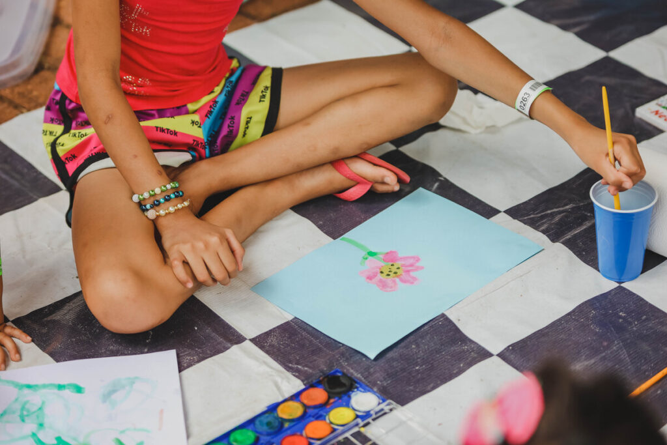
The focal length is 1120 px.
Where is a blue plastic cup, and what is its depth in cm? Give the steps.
Pixel: (622, 229)
Edge pixels: (617, 280), (626, 191)
Span in pixels = sqrt((626 - 617)^2 + (280 - 191)^2) = 89 px
Real span ≈ 11.9 cm
Depth = focal length * real span / span in pixels = 1120 * 11.9 / 89 = 149.8 cm
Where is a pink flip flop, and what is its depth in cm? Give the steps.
Pixel: (363, 182)
Edge pixels: (334, 193), (406, 172)
Span in pixels = sqrt((406 - 334)^2 + (193 - 172)^2) = 75 px
Real span ≈ 11.3 cm
Depth = focal length * real span / span in pixels = 1120 * 11.3 / 75 = 168.7 cm
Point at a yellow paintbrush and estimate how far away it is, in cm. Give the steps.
Pixel: (610, 141)
Edge pixels: (604, 86), (618, 210)
Span in pixels = sqrt((618 - 604)^2 + (210 - 86)^2) = 125 px
Real span ≈ 15.7 cm
Depth = focal length * real span / span in pixels = 1120 * 15.7 / 125 = 140.7 cm
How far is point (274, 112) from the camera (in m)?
1.712
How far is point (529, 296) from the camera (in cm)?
151.2
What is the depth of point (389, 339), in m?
1.457
